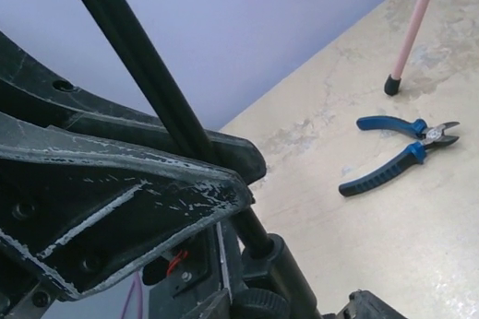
**Question:** Would the gripper still be short of the blue-handled pliers after advancing 210 millimeters in the direction it points?
A) No B) Yes
**Answer:** B

**Question:** How far do I need to slide sideways to line up with the blue-handled pliers?
A) 155 millimeters right B) 155 millimeters left
**Answer:** A

